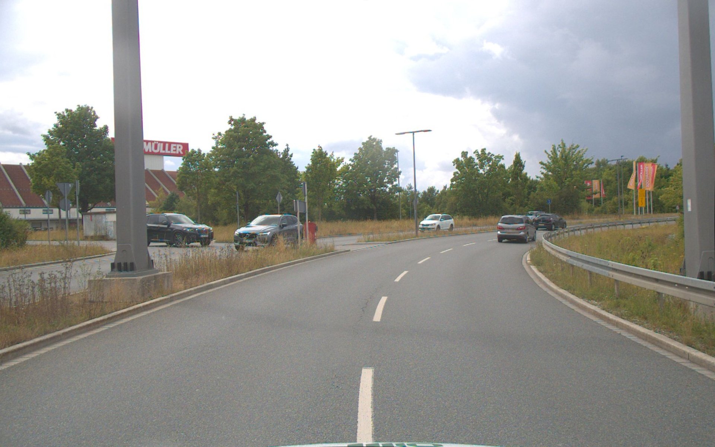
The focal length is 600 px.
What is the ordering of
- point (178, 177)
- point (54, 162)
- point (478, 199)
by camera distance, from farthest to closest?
point (478, 199), point (178, 177), point (54, 162)

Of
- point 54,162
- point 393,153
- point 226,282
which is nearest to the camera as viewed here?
point 226,282

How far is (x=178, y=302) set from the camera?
10779mm

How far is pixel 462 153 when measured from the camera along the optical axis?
77579 millimetres

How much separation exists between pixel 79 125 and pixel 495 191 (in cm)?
4764

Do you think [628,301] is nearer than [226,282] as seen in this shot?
Yes

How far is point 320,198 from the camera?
199 feet

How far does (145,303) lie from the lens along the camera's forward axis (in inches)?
391

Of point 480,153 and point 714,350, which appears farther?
point 480,153

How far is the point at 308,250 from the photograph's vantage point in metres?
22.6

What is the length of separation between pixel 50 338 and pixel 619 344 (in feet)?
23.1

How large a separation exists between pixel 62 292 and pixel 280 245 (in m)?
15.3

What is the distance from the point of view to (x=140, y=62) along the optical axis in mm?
12133

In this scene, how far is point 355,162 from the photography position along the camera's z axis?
68.4 m

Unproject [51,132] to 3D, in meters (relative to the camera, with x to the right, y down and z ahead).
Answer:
(-30.10, -8.02, 58.10)

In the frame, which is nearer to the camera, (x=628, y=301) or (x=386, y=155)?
(x=628, y=301)

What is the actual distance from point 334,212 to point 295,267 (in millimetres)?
52681

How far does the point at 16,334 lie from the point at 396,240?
2804 cm

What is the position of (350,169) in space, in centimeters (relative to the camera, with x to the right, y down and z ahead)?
(-142, -551, 6877)

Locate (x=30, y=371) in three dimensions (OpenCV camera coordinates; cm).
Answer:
(-328, 142, 592)

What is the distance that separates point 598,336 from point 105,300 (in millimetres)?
7237

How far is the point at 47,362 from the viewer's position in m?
6.30

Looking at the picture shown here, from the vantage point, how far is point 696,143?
1073 cm
